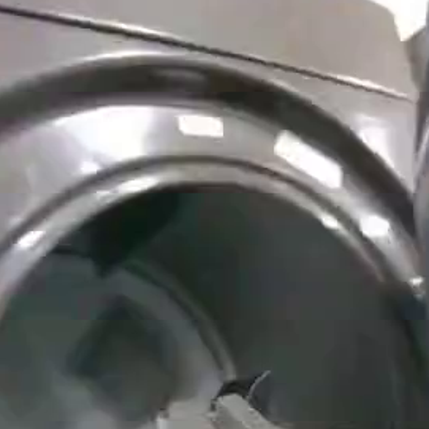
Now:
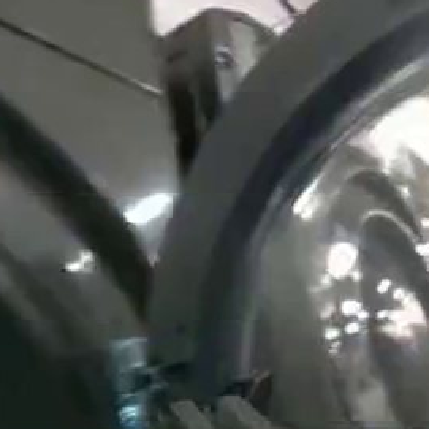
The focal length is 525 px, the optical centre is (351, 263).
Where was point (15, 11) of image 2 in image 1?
[332, 75]
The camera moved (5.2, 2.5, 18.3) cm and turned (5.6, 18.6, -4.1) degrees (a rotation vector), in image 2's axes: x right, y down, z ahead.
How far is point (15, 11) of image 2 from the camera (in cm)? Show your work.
Same point in image 1: (332, 75)
Lens distortion: too large to triangulate
Estimated depth ~ 38.1 cm
